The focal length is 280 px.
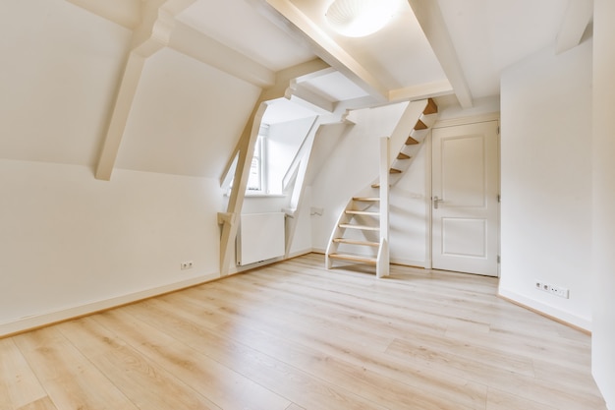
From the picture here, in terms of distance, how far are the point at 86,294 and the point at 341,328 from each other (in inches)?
86.6

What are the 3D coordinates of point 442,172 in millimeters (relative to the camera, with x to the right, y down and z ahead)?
(1844, -443, 3797)

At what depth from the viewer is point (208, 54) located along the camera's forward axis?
2.25 meters

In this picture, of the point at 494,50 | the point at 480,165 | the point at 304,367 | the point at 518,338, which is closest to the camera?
the point at 304,367

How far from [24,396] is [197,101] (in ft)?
7.62

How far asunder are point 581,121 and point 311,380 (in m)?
2.66

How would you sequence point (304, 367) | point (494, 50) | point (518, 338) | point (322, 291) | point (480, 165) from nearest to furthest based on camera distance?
point (304, 367), point (518, 338), point (494, 50), point (322, 291), point (480, 165)

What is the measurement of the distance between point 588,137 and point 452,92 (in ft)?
4.40

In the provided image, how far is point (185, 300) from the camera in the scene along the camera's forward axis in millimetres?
2768

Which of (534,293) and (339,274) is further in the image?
(339,274)

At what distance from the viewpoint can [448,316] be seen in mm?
2354

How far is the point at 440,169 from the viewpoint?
3.81m

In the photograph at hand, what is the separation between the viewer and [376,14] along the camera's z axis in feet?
5.53

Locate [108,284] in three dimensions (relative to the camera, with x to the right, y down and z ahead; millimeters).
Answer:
(-1815, 726, 2537)

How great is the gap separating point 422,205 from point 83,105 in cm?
388

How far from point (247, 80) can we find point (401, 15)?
147 centimetres

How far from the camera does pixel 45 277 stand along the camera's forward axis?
2203 millimetres

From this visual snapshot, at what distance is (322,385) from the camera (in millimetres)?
1489

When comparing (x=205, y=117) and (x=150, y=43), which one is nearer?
(x=150, y=43)

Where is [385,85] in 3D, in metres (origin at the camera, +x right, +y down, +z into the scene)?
(0.90, -1.37, 3.19)

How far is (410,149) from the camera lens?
398 centimetres

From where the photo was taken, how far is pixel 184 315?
2414 mm

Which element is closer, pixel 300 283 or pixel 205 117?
pixel 205 117
